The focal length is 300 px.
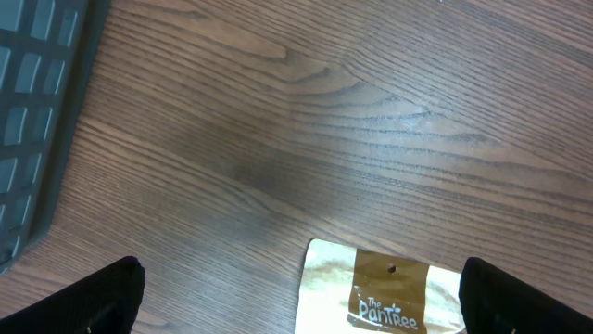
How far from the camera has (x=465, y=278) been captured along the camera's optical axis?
8.9cm

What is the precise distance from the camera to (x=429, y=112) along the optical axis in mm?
257

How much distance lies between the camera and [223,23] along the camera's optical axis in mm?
254

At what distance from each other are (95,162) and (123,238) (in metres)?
0.076

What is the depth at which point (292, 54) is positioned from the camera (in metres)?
0.255

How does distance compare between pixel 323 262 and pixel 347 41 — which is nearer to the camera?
pixel 347 41

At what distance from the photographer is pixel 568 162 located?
258mm

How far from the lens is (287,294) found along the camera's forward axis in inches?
11.34

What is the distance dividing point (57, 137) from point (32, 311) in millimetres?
245

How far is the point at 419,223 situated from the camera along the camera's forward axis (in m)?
0.271

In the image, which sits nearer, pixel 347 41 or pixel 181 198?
pixel 347 41

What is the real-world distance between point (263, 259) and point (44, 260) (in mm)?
219

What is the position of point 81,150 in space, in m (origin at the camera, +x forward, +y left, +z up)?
(0.276, 0.201, 0.016)

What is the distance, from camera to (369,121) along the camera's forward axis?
0.854 ft

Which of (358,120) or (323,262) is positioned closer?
(358,120)

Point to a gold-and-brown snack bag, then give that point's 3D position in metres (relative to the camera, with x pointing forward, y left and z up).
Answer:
[388, 292], at (0.281, -0.085, -0.117)

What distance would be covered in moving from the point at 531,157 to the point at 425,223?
0.106 m

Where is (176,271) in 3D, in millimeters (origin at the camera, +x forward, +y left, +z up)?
(290, 118, -100)
